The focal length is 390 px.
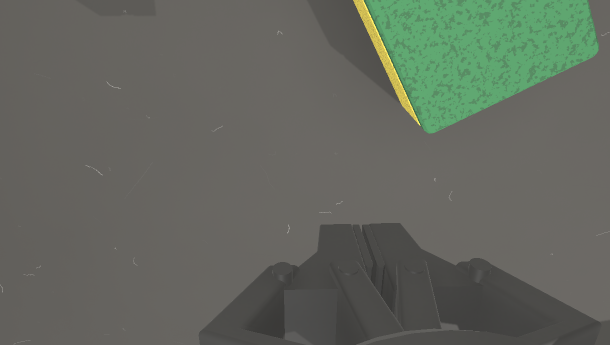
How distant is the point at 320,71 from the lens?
0.585ft

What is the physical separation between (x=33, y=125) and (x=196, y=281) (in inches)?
4.82

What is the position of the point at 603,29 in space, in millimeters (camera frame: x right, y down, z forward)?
(130, -63, 175)

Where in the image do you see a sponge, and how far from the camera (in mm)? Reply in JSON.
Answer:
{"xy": [464, 2], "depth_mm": 134}

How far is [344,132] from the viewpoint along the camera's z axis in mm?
193

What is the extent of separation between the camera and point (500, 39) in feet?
0.46

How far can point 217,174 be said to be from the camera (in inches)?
7.89

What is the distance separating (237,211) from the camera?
0.692 ft

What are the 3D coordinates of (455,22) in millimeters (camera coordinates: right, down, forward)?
(52, -52, 137)

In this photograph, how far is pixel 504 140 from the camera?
0.20m

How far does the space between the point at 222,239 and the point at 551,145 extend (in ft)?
0.58

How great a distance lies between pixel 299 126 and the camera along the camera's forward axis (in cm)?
19.0

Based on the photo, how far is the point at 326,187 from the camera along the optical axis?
0.21 m

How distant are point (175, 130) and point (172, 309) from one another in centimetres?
12.0
